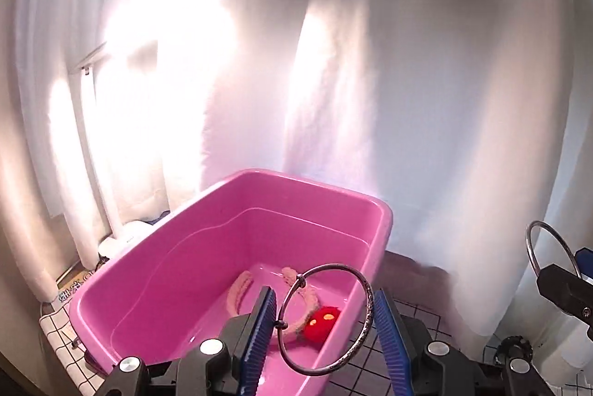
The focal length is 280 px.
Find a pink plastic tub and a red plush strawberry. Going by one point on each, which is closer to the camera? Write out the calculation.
Pink plastic tub: at (155, 300), depth ≈ 29.9 cm
Red plush strawberry: at (316, 332), depth ≈ 36.0 cm
Depths: 29.9 < 36.0
Closer to the camera: pink plastic tub
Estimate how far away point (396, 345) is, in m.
0.080
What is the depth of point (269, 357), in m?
0.361
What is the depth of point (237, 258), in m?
0.459
